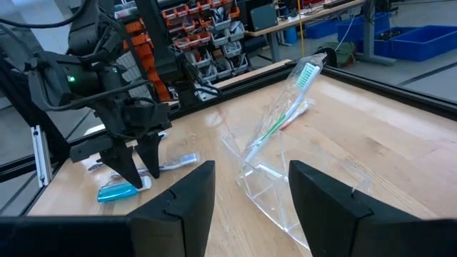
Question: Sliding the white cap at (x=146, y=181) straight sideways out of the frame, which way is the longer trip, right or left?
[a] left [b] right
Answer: b

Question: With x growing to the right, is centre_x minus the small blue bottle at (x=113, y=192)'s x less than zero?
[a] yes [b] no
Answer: b

